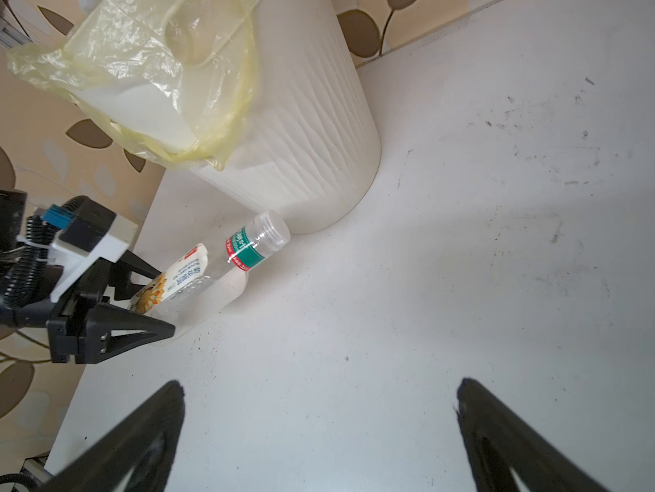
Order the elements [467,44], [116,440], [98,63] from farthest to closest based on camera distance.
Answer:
[467,44], [98,63], [116,440]

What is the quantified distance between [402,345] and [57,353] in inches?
13.15

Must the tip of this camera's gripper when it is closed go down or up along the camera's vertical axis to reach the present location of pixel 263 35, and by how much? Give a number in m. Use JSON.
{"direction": "up", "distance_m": 0.195}

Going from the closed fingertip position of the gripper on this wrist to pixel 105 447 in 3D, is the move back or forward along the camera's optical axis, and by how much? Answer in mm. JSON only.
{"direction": "back", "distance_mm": 31}

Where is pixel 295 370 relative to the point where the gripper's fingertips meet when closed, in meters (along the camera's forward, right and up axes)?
(0.242, -0.036, -0.093)

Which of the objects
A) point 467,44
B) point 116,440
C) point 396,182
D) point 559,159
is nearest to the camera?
point 116,440

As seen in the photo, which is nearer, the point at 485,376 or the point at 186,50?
the point at 186,50

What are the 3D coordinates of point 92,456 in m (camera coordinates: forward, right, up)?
(0.062, -0.053, -0.044)

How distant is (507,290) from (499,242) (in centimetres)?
4.6

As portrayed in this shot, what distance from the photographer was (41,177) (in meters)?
0.594

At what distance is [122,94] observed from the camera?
0.619ft

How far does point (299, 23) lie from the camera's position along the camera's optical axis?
219mm

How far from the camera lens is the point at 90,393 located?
0.530 m

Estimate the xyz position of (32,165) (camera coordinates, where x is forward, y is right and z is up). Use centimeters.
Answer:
(58.4, -64.5, 16.6)

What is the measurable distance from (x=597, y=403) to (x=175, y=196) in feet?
2.571

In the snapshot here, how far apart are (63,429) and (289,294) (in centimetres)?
54.6

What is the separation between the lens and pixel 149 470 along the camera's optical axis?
0.080 m

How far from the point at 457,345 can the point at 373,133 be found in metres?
0.259

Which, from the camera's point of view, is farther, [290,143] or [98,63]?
[290,143]

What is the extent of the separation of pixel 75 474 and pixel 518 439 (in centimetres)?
10.1

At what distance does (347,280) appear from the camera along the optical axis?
0.350 metres

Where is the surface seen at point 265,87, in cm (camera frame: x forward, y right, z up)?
(22.1, -5.0, 12.1)

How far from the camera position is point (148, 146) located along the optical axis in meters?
0.236

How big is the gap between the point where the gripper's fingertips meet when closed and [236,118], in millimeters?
196

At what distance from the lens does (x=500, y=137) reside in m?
0.324

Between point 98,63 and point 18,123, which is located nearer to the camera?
point 98,63

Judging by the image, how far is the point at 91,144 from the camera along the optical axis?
2.238 ft
